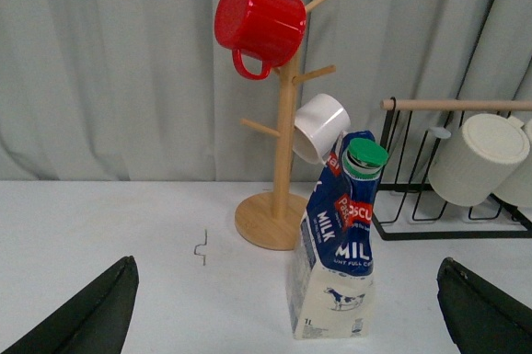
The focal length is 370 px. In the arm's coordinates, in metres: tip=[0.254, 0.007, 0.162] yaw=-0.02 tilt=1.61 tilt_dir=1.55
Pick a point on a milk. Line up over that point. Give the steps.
Milk: at (335, 261)
Spot straight below the gripper: below the image
Error right in the image ≈ 0.066 m
Error up in the image ≈ 0.153 m
Image right, in the arm's axes = (cos(yaw), sin(yaw)) = (cos(-0.02), sin(-0.02)) = (1.000, -0.020)
Image up, in the arm's axes = (-sin(yaw), cos(yaw)) = (0.020, 1.000)
Move = error right × image right + error up × image up = 0.066 × (1.000, -0.020) + 0.153 × (0.020, 1.000) = (0.069, 0.152) m
Target = tip + move = (0.254, 0.007) + (0.069, 0.152) = (0.323, 0.159) m
Length of the move = √(0.069² + 0.152²) = 0.167 m
Lined up before moving (within 0.02 m)? 0.167 ≥ 0.02, so no
